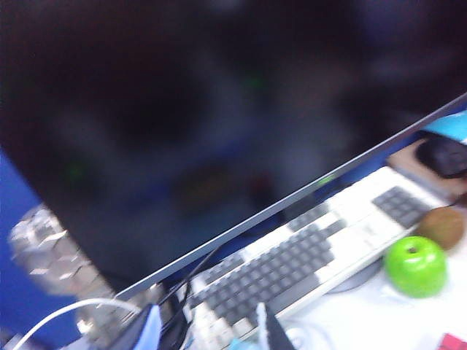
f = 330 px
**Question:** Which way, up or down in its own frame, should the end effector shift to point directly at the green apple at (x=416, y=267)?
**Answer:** down

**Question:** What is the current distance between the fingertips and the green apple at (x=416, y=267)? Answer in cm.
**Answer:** 42.0

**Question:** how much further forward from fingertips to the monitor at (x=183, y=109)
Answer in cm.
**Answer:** 25.0

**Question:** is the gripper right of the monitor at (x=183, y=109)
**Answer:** yes

